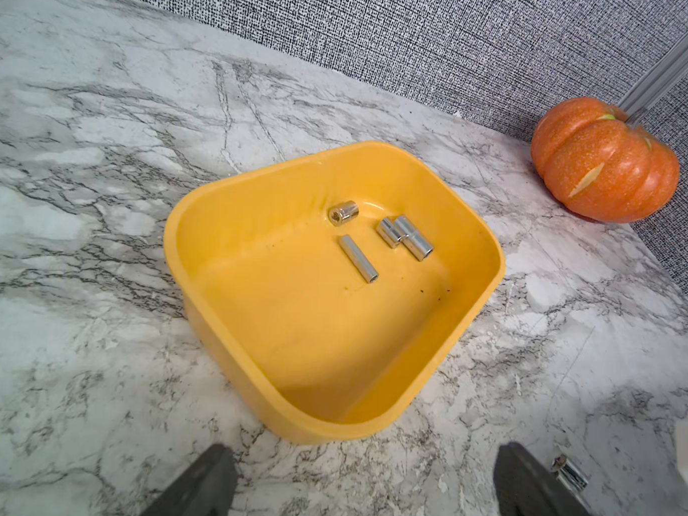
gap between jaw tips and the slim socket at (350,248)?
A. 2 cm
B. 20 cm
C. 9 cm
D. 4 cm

B

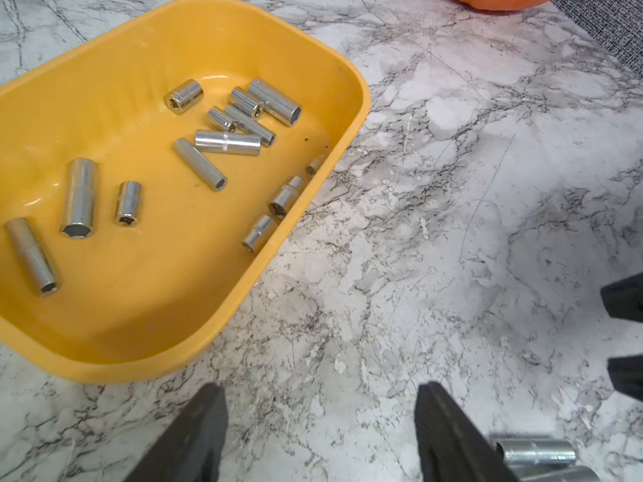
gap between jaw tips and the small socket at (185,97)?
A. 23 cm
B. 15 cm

A

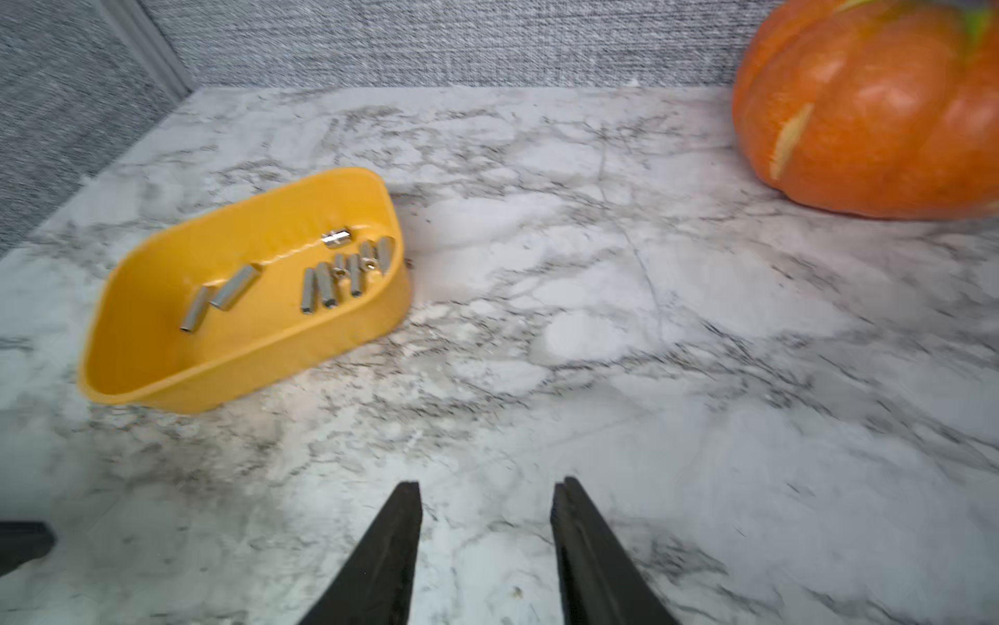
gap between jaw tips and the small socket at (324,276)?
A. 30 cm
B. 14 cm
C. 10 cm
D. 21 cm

A

